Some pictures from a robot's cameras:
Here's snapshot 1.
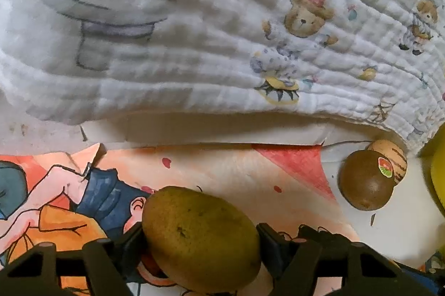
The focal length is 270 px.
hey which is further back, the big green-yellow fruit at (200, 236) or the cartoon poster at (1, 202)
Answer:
cartoon poster
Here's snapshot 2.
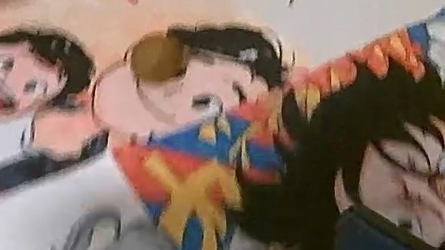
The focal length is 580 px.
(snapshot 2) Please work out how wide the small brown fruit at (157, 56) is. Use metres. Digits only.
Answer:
0.031
